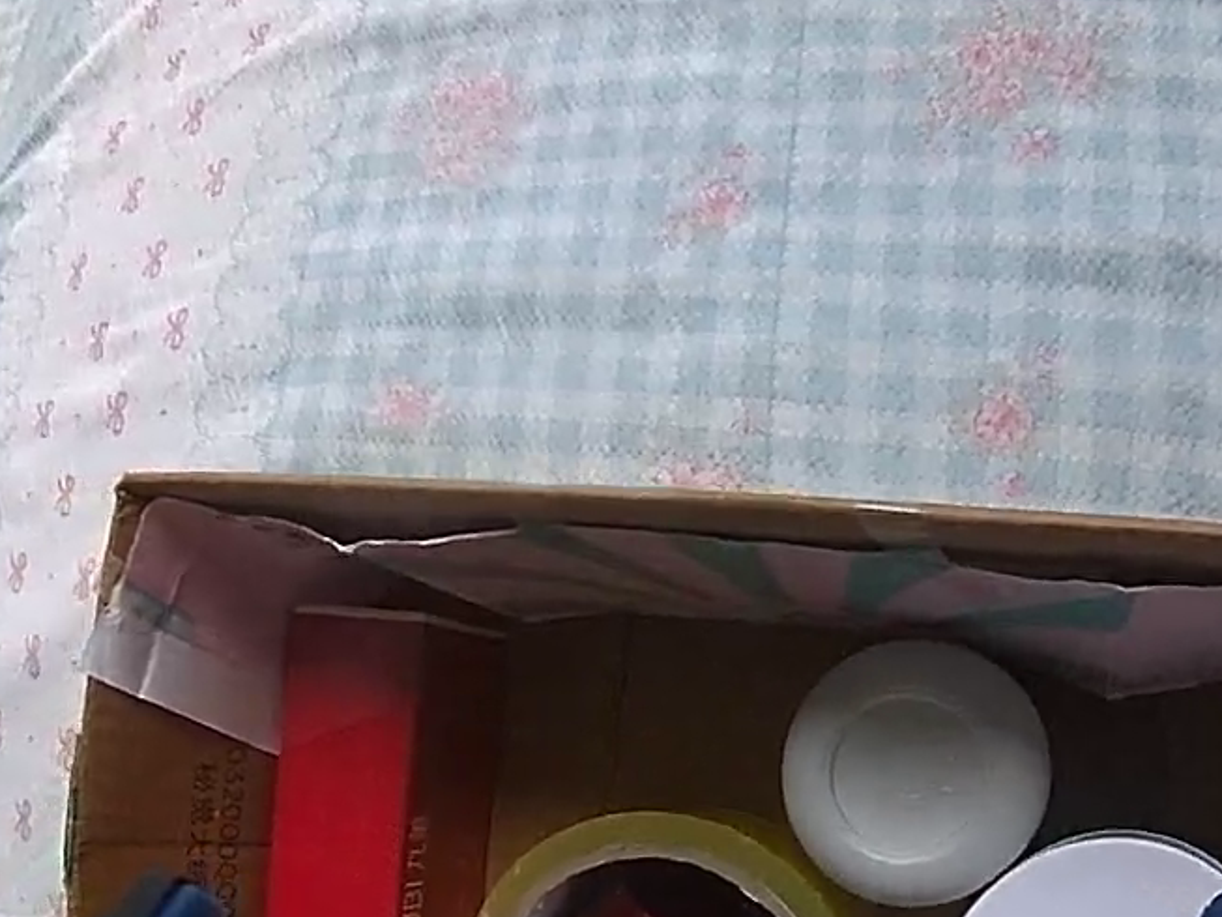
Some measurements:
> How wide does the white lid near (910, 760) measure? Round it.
~5 centimeters
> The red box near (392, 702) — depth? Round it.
~27 centimeters
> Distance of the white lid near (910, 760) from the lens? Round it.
~22 centimeters
